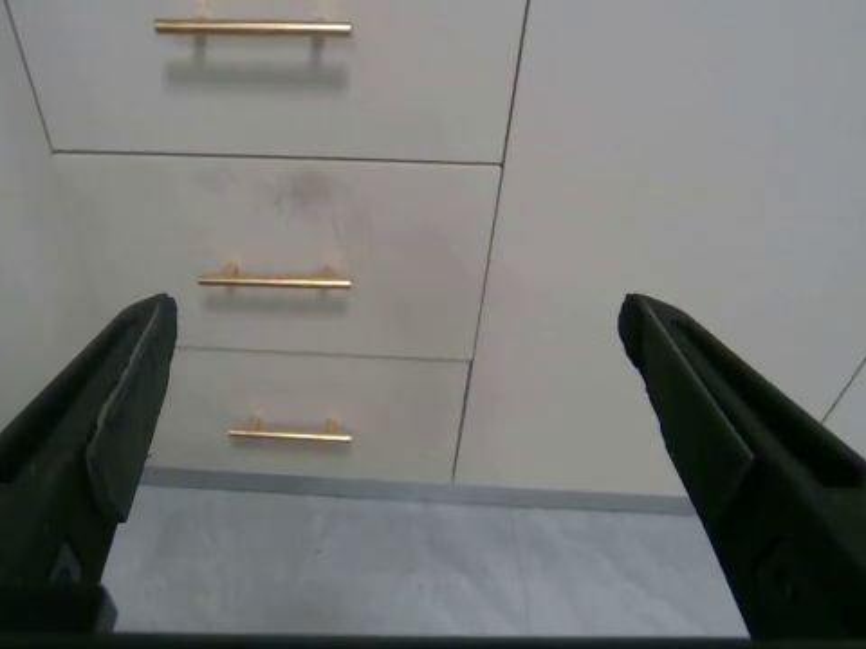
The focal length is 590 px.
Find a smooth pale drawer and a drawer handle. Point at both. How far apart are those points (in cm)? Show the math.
Smooth pale drawer: pixel (394, 92), depth ≈ 49.0 cm
Drawer handle: pixel (298, 435), depth ≈ 73.0 cm
Gap across the image ≈ 34.6 cm
Depth gap = 73.0 − 49.0 = 24.0 cm
Total distance = √(gap across the image² + depth gap²) = √(34.6² + 24.0²) = 42.1 cm
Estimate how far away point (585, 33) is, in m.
0.456
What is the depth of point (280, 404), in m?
0.721
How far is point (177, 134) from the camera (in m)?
0.521
